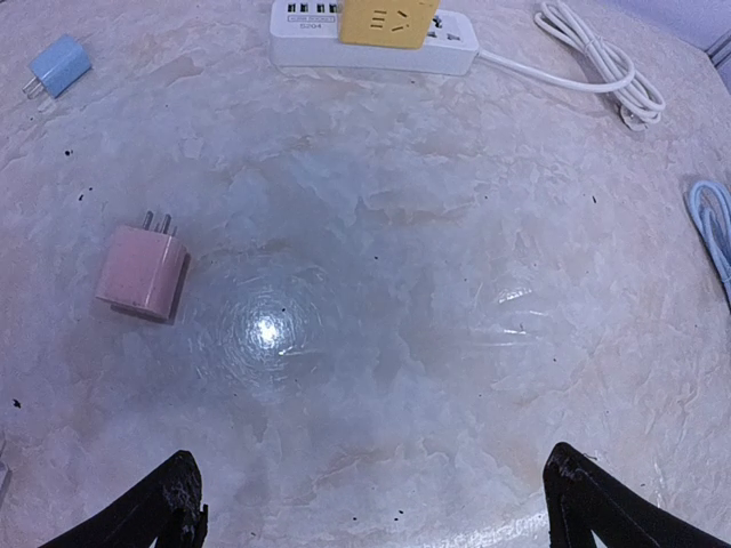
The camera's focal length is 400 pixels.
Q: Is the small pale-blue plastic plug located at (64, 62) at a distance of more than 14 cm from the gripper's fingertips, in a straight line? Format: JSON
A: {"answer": true}
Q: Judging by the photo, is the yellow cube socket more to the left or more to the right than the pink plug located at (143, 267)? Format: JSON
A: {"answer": "right"}
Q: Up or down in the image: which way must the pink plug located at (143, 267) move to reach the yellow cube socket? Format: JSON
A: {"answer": "up"}
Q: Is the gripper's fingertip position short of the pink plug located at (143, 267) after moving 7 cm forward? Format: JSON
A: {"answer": true}
